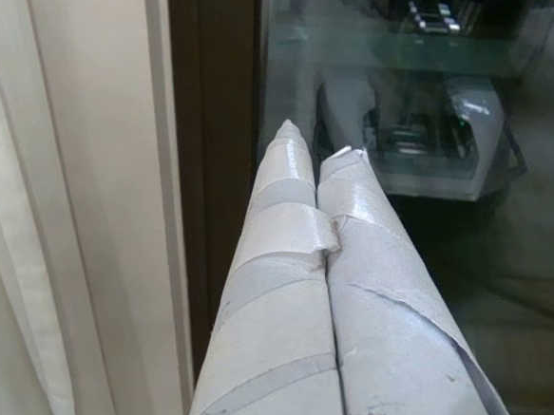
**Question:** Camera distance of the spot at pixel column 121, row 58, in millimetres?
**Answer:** 642 millimetres

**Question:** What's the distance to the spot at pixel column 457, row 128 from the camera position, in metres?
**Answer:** 0.811 metres

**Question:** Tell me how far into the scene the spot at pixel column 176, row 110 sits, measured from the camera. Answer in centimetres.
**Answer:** 77.2 centimetres

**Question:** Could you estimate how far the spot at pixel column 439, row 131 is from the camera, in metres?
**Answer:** 0.815 metres

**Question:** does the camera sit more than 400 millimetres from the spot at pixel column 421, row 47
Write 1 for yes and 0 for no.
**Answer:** 1

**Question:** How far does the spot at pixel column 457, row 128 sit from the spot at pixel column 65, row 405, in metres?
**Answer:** 0.646 metres

